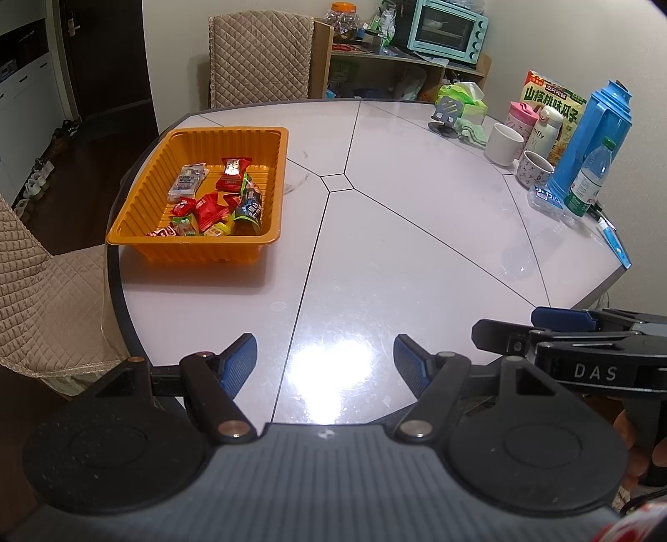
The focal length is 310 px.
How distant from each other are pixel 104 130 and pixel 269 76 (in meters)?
1.932

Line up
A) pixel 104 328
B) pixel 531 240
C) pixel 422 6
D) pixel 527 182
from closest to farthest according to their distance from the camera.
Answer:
pixel 104 328 → pixel 531 240 → pixel 527 182 → pixel 422 6

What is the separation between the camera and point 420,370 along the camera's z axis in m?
0.103

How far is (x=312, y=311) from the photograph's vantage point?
14.21 inches

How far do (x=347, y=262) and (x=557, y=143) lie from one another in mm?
757

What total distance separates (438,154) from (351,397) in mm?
561

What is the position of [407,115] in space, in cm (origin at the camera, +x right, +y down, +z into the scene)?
(22.7, -40.6, 76.4)

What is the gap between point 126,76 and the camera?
2.022m

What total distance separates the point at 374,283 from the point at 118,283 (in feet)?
1.124

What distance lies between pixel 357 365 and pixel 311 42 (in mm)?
1301

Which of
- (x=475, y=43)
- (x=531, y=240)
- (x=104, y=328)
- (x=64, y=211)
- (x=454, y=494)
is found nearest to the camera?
(x=454, y=494)

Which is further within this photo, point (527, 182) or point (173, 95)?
point (173, 95)

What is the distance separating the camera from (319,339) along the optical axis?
339 millimetres

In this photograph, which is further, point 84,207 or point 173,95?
point 84,207

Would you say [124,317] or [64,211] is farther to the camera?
[64,211]

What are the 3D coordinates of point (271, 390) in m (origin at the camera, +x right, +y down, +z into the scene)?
(-0.055, 0.130, 0.296)

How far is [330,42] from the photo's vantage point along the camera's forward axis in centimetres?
97.0

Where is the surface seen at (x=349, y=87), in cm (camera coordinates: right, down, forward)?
(12.8, -94.6, 147.9)

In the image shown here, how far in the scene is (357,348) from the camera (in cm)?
33.7

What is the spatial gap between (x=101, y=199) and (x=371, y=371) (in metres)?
1.892

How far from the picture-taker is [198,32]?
105.1 centimetres

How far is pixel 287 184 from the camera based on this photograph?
0.505 m

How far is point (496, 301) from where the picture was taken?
1.305 ft
